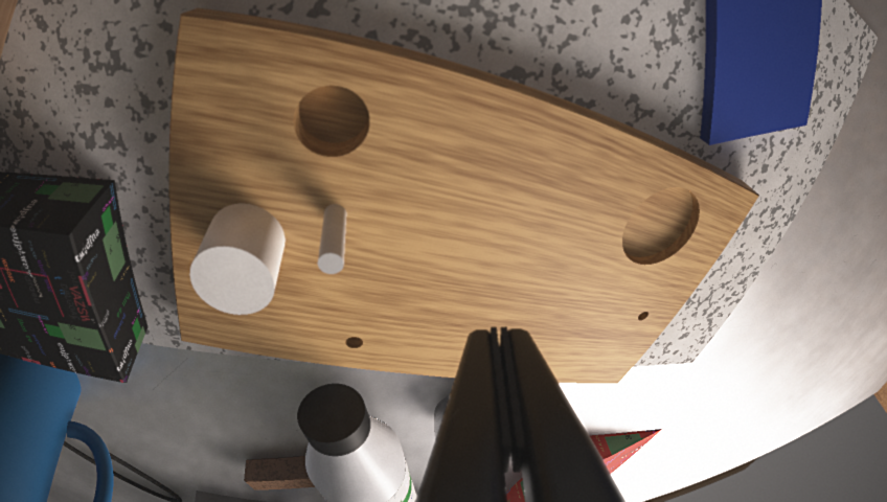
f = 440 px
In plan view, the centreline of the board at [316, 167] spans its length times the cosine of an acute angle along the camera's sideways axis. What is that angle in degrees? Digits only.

19

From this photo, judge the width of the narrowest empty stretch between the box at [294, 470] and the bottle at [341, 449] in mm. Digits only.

6

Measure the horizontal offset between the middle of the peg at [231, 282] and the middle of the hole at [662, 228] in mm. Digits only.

148

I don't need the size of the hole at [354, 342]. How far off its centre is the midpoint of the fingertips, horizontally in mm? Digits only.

63

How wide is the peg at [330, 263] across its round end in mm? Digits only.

7

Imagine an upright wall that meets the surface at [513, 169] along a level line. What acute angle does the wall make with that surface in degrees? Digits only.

90

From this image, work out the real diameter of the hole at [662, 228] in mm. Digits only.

36

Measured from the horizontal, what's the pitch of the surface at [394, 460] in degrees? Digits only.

72

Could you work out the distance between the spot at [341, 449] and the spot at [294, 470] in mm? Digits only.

100

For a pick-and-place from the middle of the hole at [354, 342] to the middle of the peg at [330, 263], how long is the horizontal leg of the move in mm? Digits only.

59

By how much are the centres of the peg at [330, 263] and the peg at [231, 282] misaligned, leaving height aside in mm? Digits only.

30

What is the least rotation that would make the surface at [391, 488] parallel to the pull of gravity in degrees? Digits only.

45

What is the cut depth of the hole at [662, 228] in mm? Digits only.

5

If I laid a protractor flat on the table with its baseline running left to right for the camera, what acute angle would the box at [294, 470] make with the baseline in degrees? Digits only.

6

